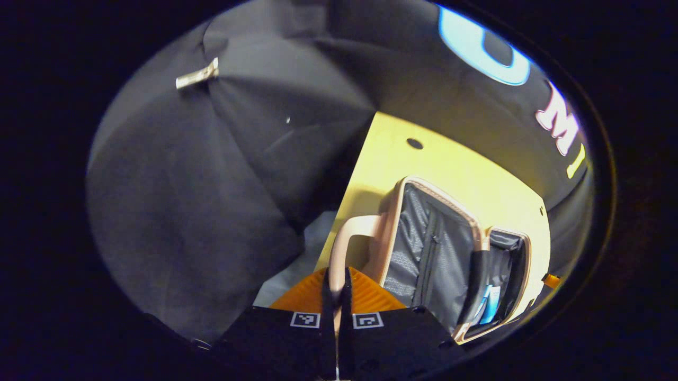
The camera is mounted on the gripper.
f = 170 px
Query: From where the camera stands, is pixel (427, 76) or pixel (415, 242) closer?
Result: pixel (415, 242)
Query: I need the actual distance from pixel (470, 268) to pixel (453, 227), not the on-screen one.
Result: about 9cm
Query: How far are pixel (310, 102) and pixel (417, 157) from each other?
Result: about 33cm
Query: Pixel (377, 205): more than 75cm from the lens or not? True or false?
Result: false
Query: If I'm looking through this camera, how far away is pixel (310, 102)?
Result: about 39cm
